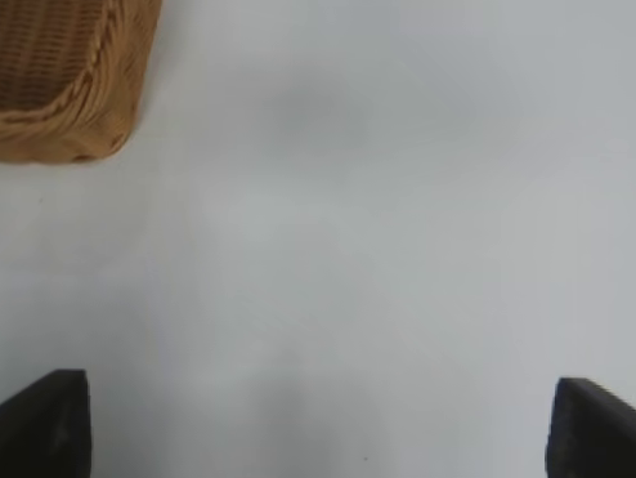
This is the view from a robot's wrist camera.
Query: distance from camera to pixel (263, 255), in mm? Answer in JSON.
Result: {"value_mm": 357}
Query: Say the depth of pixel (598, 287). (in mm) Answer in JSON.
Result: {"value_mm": 342}
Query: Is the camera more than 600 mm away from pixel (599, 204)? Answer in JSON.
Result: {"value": false}
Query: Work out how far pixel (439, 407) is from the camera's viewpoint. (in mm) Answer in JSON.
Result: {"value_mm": 322}
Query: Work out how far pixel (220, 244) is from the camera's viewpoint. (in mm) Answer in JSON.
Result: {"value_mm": 361}
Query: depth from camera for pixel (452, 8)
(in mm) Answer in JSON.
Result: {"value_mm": 406}
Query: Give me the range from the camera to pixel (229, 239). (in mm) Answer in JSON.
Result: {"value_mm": 362}
